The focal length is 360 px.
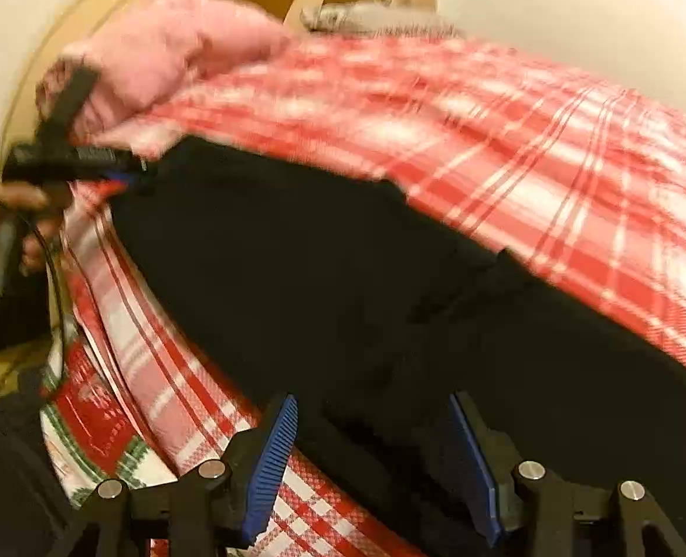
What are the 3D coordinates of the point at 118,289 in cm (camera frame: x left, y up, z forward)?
(18.2, -0.6, 25.1)

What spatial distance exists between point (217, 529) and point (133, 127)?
0.643 meters

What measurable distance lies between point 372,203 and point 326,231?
38mm

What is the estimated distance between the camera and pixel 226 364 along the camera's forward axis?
0.587 feet

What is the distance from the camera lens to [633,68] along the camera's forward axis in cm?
124.0

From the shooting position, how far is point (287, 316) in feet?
0.628

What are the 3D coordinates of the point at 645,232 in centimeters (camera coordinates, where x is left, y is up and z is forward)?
(-26.9, 4.8, 23.8)

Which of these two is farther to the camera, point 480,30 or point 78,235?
point 480,30

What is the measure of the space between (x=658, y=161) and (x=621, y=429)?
0.483 metres

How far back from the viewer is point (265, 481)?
0.080 metres

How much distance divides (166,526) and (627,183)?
47.3cm

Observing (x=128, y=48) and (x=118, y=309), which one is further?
(x=128, y=48)

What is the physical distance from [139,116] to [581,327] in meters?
0.722

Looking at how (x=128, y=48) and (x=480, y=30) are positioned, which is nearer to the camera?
(x=128, y=48)

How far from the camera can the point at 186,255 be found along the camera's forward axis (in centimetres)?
23.3

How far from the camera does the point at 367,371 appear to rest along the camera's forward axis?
0.537ft

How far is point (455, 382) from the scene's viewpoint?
153 mm

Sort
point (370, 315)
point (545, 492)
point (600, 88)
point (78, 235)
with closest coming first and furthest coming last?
point (545, 492)
point (370, 315)
point (78, 235)
point (600, 88)

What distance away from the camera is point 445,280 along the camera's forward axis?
194 mm

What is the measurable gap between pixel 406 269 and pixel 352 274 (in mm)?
31

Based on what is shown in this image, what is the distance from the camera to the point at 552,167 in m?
0.320

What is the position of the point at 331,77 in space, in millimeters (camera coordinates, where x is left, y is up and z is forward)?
(25, 356, 566)

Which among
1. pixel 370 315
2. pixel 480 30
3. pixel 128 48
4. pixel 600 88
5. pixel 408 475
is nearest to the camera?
pixel 408 475
